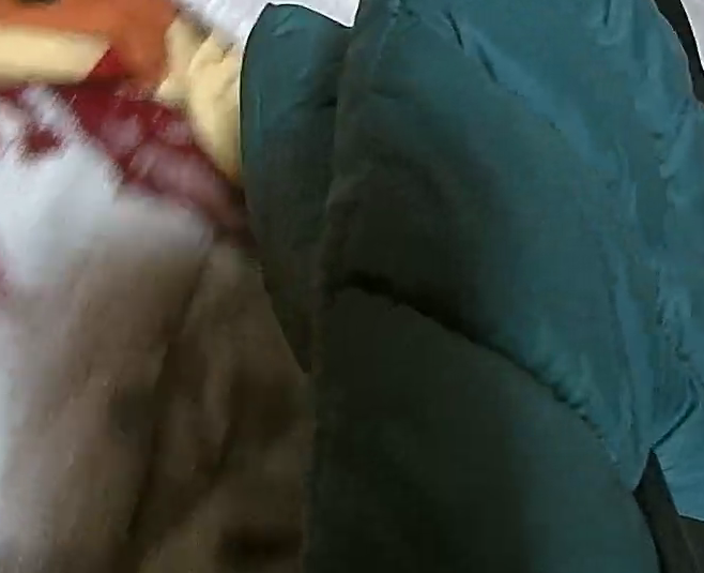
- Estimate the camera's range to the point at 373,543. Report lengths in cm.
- 7.7 centimetres
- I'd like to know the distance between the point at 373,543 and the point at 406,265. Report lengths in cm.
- 4.2 centimetres
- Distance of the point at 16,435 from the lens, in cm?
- 17.6 centimetres
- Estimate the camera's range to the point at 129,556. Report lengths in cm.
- 17.3 centimetres
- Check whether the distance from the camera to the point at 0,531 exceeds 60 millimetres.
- Yes
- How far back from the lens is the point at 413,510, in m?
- 0.078 metres
